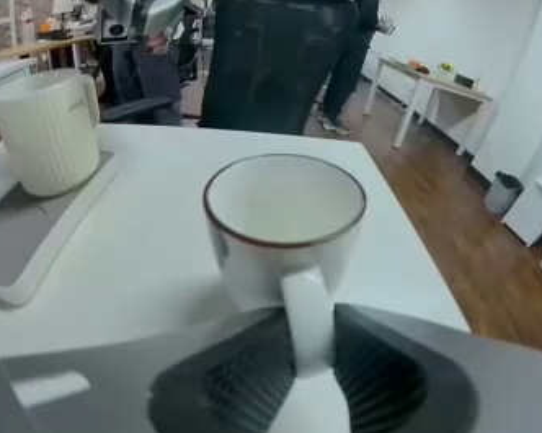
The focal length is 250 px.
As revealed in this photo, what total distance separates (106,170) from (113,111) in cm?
59.0

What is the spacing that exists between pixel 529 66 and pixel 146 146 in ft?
8.104

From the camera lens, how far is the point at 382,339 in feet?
0.248

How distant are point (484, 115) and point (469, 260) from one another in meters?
1.677

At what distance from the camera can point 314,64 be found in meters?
0.569

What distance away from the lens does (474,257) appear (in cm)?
114.5

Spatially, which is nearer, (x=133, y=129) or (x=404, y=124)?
(x=133, y=129)

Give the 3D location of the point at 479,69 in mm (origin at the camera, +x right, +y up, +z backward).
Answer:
(2057, 1484, -1661)

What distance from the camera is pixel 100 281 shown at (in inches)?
6.66

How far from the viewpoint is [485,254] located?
3.794ft

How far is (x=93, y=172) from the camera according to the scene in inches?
9.14

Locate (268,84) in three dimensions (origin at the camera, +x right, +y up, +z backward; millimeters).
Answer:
(-17, 366, -633)

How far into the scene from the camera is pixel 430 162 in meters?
1.907

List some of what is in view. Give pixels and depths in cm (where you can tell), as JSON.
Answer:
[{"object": "ribbed cream cup", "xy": [49, 133]}, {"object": "chair", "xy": [276, 40], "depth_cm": 55.8}]

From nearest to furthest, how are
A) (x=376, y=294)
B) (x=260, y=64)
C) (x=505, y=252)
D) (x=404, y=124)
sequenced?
(x=376, y=294) → (x=260, y=64) → (x=505, y=252) → (x=404, y=124)

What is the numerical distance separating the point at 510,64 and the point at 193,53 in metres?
2.786

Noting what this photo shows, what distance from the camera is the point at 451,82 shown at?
173.6 centimetres

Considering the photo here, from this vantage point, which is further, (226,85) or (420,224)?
(420,224)
